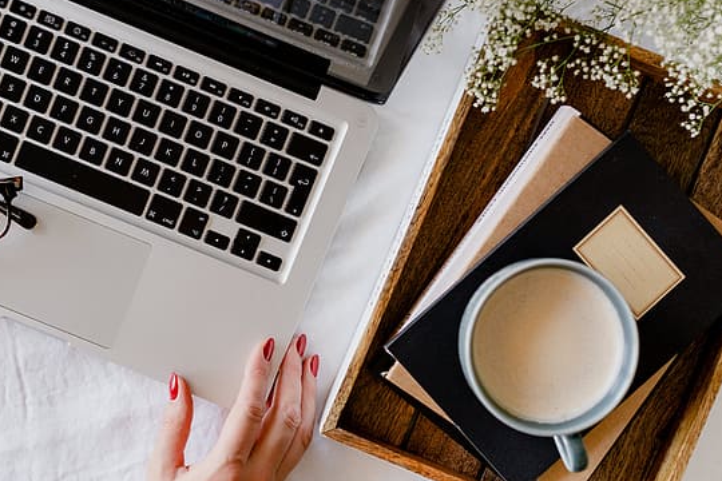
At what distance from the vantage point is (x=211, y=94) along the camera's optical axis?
78 centimetres

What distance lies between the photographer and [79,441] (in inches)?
31.4

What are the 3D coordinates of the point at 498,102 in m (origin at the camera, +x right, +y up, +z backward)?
(0.12, 0.12, -0.78)

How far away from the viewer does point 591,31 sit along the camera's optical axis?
73 cm

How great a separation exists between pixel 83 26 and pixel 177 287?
0.80ft

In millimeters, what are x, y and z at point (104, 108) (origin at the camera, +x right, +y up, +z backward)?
(-224, 116, -771)

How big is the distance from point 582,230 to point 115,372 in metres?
0.43

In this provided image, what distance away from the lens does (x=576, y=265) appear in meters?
0.69

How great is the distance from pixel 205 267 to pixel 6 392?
220 millimetres

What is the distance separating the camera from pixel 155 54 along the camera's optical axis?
2.55ft

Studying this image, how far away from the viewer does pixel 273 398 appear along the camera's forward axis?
79cm

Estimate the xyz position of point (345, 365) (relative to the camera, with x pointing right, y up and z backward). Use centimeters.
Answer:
(-1, -11, -78)

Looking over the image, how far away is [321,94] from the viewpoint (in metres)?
0.78

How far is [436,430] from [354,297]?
0.45ft

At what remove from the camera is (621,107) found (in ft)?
2.58

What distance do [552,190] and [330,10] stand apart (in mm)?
233

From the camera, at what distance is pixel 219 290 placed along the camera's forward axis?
0.78m

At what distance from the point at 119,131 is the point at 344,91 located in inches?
7.9
